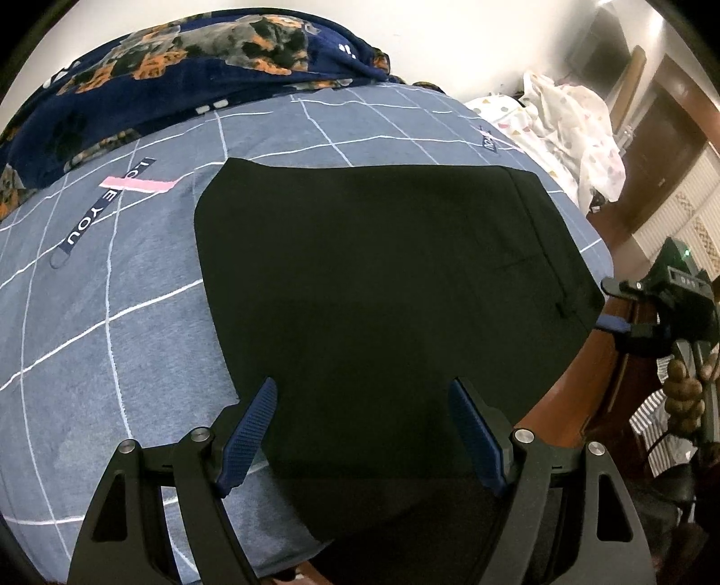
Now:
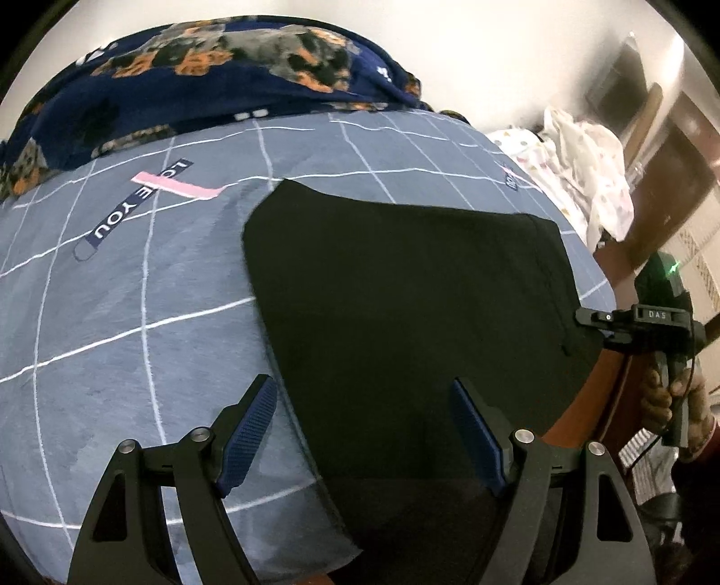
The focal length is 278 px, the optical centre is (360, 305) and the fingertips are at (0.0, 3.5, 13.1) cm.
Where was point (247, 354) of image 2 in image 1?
[199, 335]
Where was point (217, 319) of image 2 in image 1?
[172, 303]
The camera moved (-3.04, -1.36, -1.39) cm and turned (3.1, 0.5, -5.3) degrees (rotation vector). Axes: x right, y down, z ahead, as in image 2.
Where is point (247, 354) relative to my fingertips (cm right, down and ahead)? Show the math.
Match in image 1: (199, 335)
Lens distortion: too large to triangulate
Depth ~ 16.1 cm
Right of the camera ~ -7.1 cm
Down from the camera ~ 3.1 cm
From the fingertips = (right, down, depth) - fingertips = (-7.1, 3.1, 16.1) - (0.0, 3.5, 13.1) = (-7.1, -0.4, 3.0) cm
Would closing now pinch that exact spot? no
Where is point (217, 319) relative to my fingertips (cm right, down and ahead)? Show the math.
Match in image 1: (172, 303)
Lens distortion: too large to triangulate
Depth ~ 16.5 cm
Right of the camera ~ -9.4 cm
Down from the camera ~ 0.9 cm
From the fingertips = (right, down, depth) - fingertips = (-9.4, 0.9, 16.5) - (0.0, 3.5, 13.1) = (-9.4, -2.6, 3.4) cm
Would closing now pinch that exact spot? no
